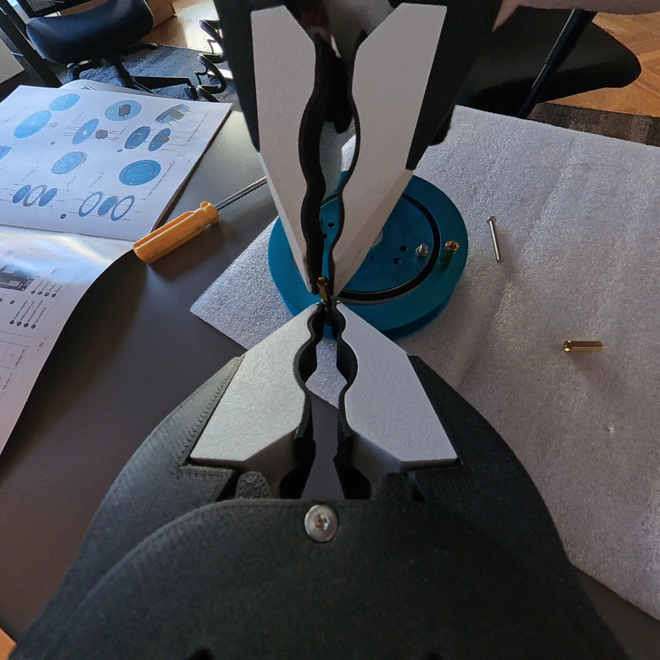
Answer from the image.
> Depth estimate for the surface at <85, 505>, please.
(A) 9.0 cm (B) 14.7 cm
B
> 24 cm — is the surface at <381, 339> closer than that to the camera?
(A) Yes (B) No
A
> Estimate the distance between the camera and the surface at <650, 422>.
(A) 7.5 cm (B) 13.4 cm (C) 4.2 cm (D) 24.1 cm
B
